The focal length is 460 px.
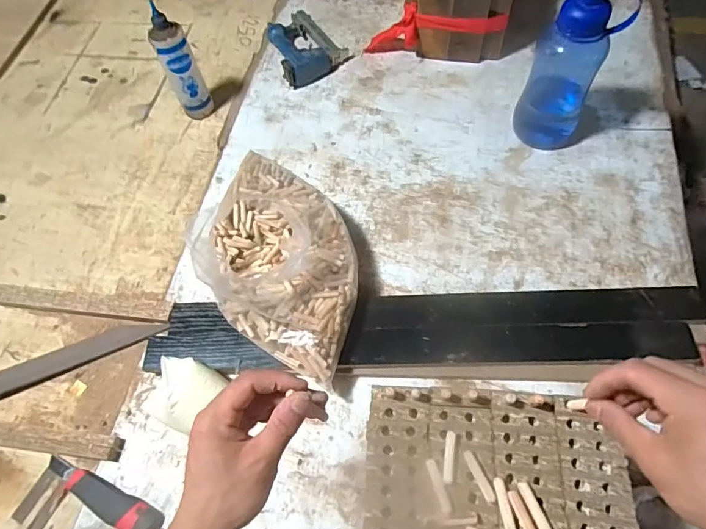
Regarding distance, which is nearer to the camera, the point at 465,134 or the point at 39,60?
the point at 465,134

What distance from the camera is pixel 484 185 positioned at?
80.9cm

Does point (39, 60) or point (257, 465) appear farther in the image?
point (39, 60)

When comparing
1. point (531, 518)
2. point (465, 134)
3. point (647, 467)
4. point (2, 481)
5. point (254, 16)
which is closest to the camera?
point (647, 467)

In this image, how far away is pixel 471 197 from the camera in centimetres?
80.0

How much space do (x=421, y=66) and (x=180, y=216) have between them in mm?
569

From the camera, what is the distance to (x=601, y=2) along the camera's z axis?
0.643 metres

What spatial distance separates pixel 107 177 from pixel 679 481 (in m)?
0.944

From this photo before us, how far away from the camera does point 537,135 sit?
2.676 feet

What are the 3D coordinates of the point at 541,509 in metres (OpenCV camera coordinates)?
(0.143, 0.185, 0.343)

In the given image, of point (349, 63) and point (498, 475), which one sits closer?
point (498, 475)

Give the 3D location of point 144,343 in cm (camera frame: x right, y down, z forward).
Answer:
(-31.9, 12.2, 69.9)

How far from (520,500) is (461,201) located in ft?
1.767

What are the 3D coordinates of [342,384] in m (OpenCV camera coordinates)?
(-0.016, 0.171, 0.649)

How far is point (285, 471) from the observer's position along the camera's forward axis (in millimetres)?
602

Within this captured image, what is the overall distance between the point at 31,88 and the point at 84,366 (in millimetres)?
655

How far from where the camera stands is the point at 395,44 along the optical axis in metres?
0.948

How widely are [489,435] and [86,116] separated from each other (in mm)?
987

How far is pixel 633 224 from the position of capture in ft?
2.469

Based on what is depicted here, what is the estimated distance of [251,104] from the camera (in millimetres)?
949

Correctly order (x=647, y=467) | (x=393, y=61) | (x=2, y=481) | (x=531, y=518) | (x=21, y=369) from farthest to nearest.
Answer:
(x=393, y=61) → (x=21, y=369) → (x=2, y=481) → (x=531, y=518) → (x=647, y=467)

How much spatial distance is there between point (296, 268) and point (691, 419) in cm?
46.9

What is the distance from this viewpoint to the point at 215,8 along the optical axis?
110.8cm
